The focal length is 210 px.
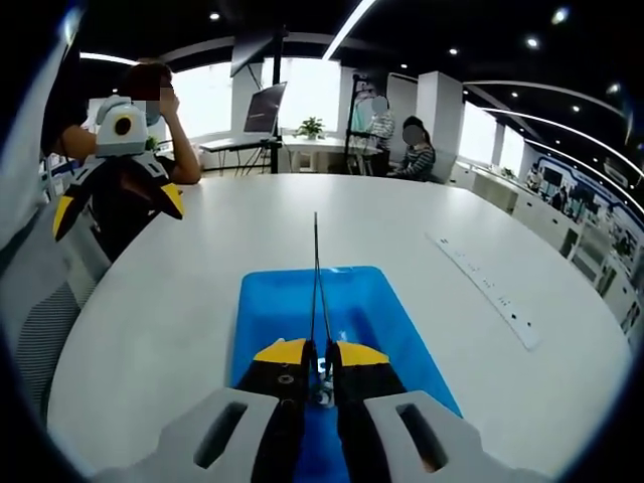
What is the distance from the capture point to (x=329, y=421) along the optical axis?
113 millimetres

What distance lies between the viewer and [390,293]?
16.5 cm

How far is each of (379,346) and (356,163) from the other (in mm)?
2333

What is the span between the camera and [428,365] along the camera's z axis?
0.355 feet

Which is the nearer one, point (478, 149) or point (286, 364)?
point (286, 364)

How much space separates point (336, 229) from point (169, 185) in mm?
269

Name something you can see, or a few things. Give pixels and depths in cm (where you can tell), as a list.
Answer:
- thin tweezers [316, 242]
- blue container [353, 301]: 20.3 cm

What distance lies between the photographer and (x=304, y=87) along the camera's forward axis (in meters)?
3.343

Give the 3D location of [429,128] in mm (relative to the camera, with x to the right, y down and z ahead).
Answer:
(2035, -2255, 3250)

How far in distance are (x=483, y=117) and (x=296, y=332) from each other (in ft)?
20.094

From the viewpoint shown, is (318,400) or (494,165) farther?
(494,165)

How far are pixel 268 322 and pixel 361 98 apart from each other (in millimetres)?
2025

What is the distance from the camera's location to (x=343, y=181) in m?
0.666

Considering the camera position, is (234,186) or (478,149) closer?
(234,186)

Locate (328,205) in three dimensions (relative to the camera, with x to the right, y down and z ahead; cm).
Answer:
(1.2, -8.9, 46.3)

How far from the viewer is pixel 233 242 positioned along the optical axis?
0.311 m

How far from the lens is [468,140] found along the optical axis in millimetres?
3676

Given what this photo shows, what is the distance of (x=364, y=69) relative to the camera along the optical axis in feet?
4.569
